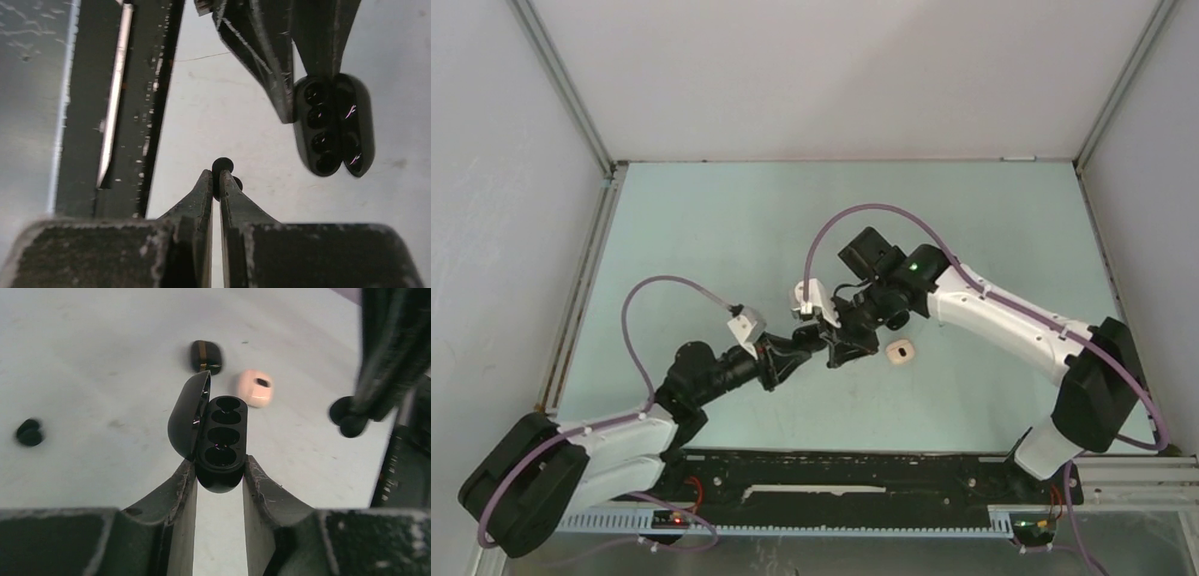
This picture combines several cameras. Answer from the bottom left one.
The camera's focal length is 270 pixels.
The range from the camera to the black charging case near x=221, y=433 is 14 cm.
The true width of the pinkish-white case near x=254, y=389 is 4 cm.
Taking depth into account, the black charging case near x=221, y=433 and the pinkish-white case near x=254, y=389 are 19 cm apart.
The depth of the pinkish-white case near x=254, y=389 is 32 cm.
